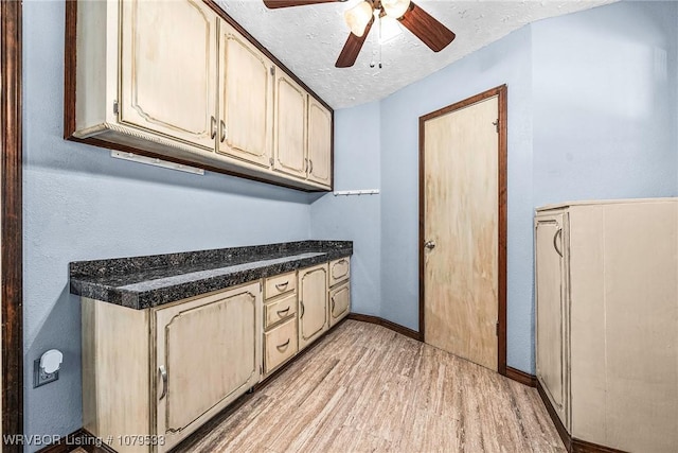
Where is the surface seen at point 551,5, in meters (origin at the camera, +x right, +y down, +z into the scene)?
(1.33, -1.38, 1.74)

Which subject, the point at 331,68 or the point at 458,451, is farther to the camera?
the point at 331,68

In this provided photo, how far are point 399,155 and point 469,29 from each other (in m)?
1.13

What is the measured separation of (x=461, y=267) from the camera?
227cm

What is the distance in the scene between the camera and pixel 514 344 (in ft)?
6.41

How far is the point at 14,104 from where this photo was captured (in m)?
1.16

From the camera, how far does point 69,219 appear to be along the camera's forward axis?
1318 millimetres

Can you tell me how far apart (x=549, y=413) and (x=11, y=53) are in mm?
3109

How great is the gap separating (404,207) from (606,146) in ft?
4.85

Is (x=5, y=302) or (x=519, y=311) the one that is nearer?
(x=5, y=302)

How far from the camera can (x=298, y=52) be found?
2.14m

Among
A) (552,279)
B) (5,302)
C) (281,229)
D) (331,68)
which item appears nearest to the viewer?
(5,302)

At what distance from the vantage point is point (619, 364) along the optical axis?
3.98 feet

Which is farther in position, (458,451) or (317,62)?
(317,62)

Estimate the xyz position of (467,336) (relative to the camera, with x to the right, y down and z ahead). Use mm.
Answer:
(1030, 881, 2225)

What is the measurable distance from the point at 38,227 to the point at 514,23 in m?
2.94

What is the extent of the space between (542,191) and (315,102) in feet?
6.94

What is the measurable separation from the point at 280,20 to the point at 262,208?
1450mm

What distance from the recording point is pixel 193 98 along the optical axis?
1519 millimetres

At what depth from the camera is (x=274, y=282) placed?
6.07ft

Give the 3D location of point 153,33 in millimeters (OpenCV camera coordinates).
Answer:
(-873, -905, 1306)

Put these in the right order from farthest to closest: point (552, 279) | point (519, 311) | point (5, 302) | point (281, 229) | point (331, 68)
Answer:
1. point (281, 229)
2. point (331, 68)
3. point (519, 311)
4. point (552, 279)
5. point (5, 302)

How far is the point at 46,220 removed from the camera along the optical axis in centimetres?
125
